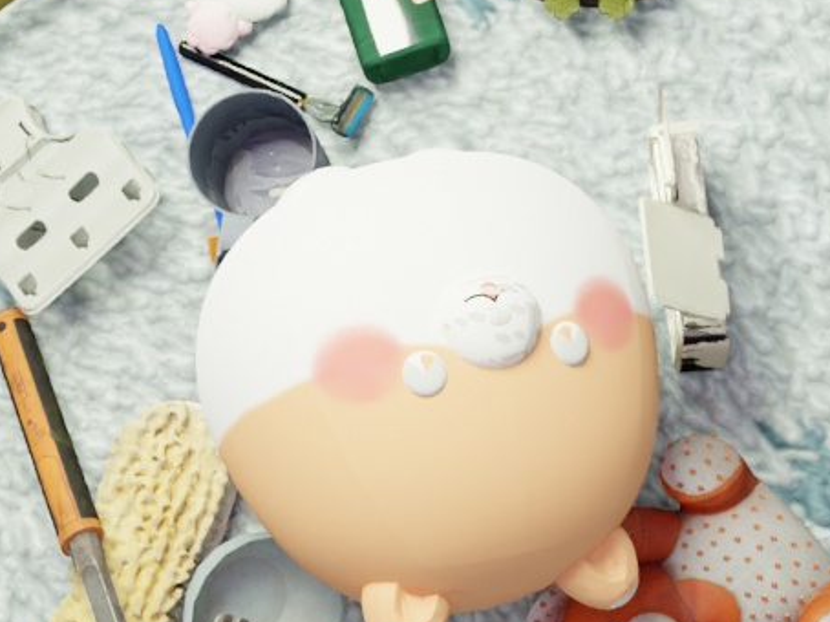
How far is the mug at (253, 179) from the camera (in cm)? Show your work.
Edges: (212, 258), (327, 154)
True size ≈ 10.1 cm
Size in the image = sqrt((327 - 212)^2 + (258 - 154)^2) = 155 px
Focal length ≈ 1680 px
Depth = focal length * true size / size in the image = 1680 * 10.1 / 155 = 109.5 cm
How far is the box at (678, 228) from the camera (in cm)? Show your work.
Edges: (660, 85), (691, 371)
True size ≈ 17.0 cm
Size in the image = sqrt((691 - 660)^2 + (371 - 85)^2) = 288 px
Depth = focal length * true size / size in the image = 1680 * 17.0 / 288 = 99.2 cm
